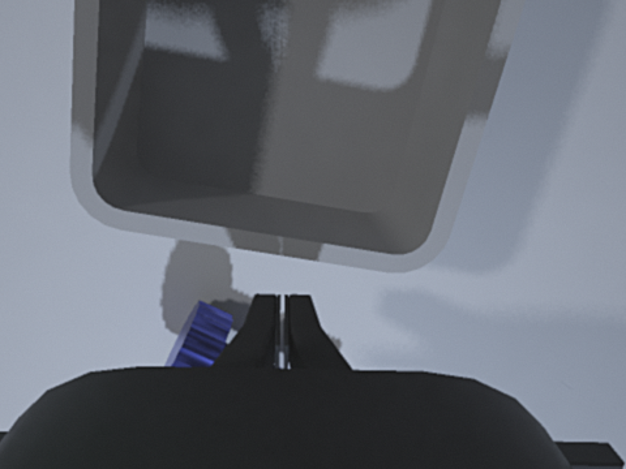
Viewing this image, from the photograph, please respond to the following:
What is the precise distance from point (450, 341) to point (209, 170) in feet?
0.450

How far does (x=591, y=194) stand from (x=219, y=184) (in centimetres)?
15.6

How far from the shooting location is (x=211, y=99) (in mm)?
171

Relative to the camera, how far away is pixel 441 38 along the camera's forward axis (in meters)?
0.165

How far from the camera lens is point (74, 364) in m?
0.207

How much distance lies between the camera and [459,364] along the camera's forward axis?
0.224 m

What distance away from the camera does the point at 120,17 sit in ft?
0.437

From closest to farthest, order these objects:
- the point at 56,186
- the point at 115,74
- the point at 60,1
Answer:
the point at 115,74, the point at 60,1, the point at 56,186

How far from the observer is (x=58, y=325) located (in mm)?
200

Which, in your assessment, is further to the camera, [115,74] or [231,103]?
[231,103]

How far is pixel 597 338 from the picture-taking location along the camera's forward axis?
0.740ft

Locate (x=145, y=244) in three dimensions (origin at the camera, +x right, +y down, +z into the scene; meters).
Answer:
(-0.073, 0.004, 0.191)

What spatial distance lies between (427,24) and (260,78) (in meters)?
0.064

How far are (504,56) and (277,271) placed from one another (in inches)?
4.66

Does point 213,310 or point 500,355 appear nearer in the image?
point 213,310

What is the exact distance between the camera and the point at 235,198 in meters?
0.172

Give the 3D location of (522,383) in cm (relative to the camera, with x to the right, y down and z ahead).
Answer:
(10.2, 7.4, 23.1)
